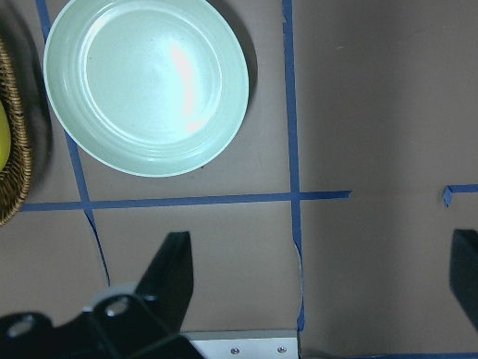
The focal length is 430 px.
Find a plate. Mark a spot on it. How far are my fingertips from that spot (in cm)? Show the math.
Where the fingertips would meet: at (320, 240), depth ~ 15.9 cm
Plate: at (145, 67), depth ~ 42.8 cm
Ahead = object depth - fingertip depth = 42.8 - 15.9 = 26.9 cm
Right of the fingertips ~ -15.4 cm
Down from the fingertips ~ -10.7 cm
Straight-line distance = sqrt(ahead**2 + right**2 + down**2) = sqrt(26.9**2 + (-15.4)**2 + (-10.7)**2) = 32.8 cm
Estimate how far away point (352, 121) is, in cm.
45.3
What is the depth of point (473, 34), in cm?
42.1
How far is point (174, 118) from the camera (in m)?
0.445
